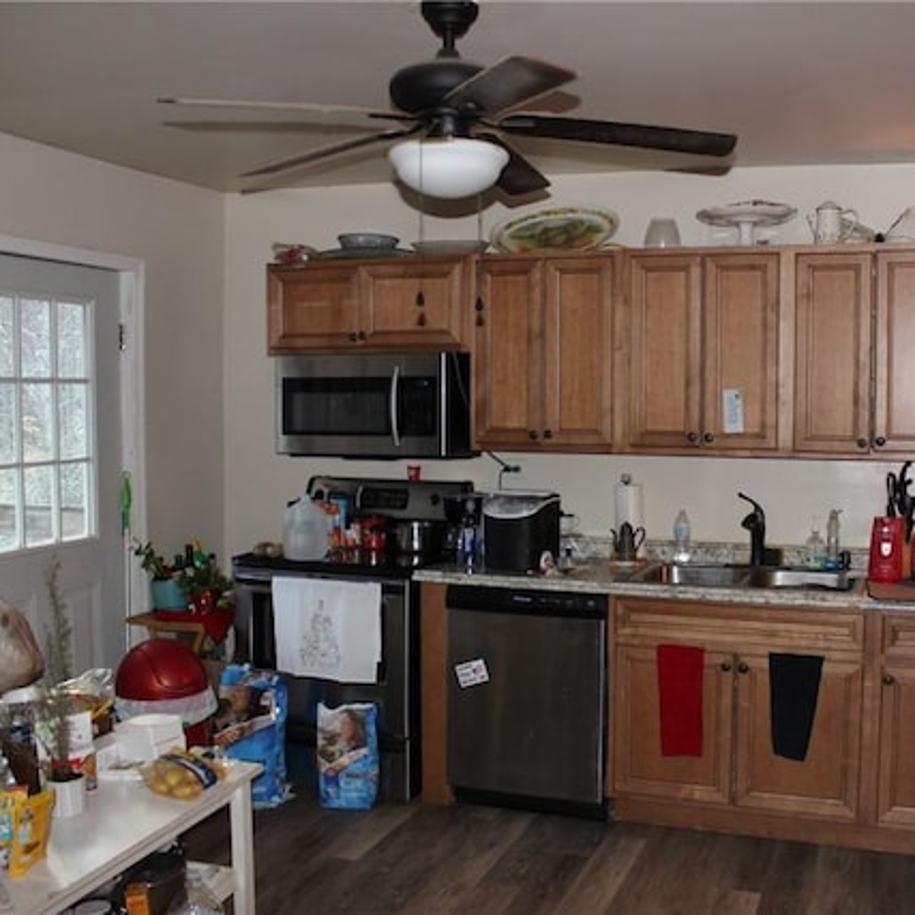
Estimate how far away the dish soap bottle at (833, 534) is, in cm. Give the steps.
Edge pixels: (833, 508), (833, 567)
Actual size ≈ 22.2 cm
Size in the image = 567 - 508 = 59 px
Focal length ≈ 1060 px
Depth = focal length × actual size / size in the image = 1060 × 22.2 / 59 = 398.8 cm
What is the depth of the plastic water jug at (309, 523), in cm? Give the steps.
Edge pixels: (306, 494), (306, 560)
Actual size ≈ 27.1 cm
Size in the image = 560 - 494 = 66 px
Depth = focal length × actual size / size in the image = 1060 × 27.1 / 66 = 435.2 cm
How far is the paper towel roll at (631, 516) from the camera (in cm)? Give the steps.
Edge pixels: (629, 473), (629, 559)
Actual size ≈ 34.6 cm
Size in the image = 559 - 473 = 86 px
Depth = focal length × actual size / size in the image = 1060 × 34.6 / 86 = 426.5 cm
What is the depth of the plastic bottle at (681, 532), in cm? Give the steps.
Edge pixels: (682, 508), (681, 561)
Actual size ≈ 21.0 cm
Size in the image = √((682 - 681)² + (561 - 508)²) = 53 px
Depth = focal length × actual size / size in the image = 1060 × 21.0 / 53 = 420.0 cm
